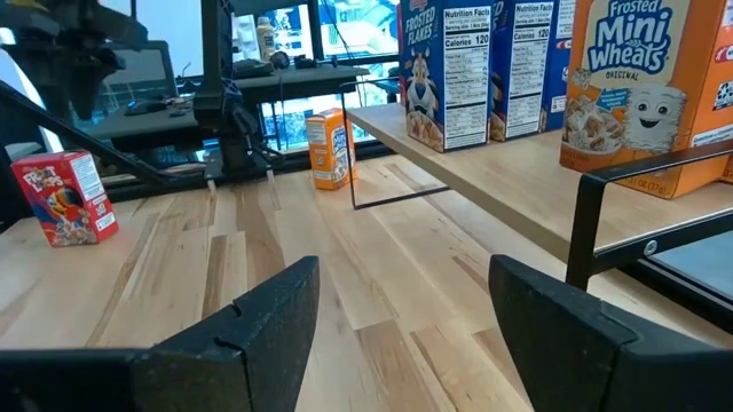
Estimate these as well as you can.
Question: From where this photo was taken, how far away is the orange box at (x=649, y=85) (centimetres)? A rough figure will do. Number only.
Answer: 18

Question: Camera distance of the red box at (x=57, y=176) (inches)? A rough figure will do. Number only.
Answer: 19

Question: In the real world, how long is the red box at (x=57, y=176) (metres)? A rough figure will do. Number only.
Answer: 0.13

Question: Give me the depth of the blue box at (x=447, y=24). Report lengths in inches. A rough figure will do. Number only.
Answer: 10

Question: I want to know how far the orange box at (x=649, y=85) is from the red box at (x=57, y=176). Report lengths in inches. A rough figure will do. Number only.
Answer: 24

